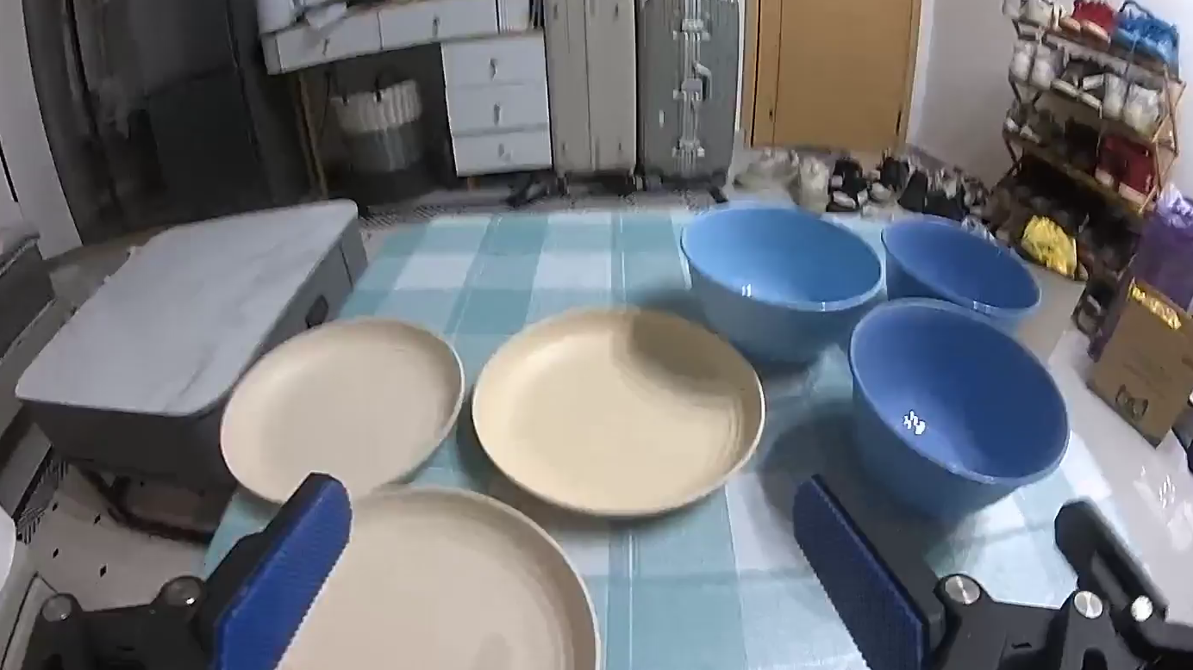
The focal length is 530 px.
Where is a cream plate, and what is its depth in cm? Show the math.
Pixel: (612, 412)
Opposite edges: (473, 412), (765, 412)
Size in pixels = 765 - 473 = 292 px
Actual size ≈ 19.6 cm
Distance = focal length × actual size / size in pixels = 530 × 19.6 / 292 = 35.6 cm
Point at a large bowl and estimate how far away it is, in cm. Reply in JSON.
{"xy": [933, 257], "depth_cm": 44.0}
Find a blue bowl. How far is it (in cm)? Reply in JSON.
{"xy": [780, 281], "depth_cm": 46.2}
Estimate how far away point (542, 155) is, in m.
1.78
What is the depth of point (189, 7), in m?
1.27
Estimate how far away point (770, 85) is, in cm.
207.5
